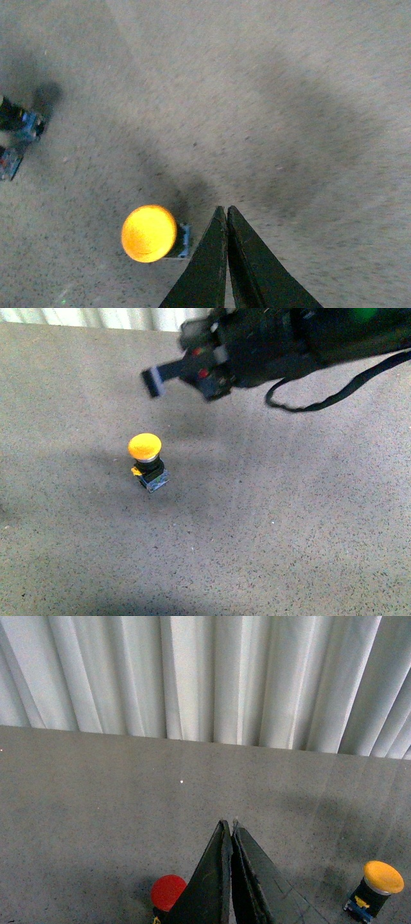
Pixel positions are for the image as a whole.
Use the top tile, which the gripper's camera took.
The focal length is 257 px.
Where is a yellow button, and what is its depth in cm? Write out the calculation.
Pixel: (149, 234)
Opposite edges: (149, 204), (149, 262)
Apparent size = 262 − 204 = 58 px
Actual size ≈ 3.7 cm
Depth = focal length × actual size / apparent size = 257 × 3.7 / 58 = 16.4 cm
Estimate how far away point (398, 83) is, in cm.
28.6
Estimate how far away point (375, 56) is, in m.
0.306
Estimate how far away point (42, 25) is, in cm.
40.3
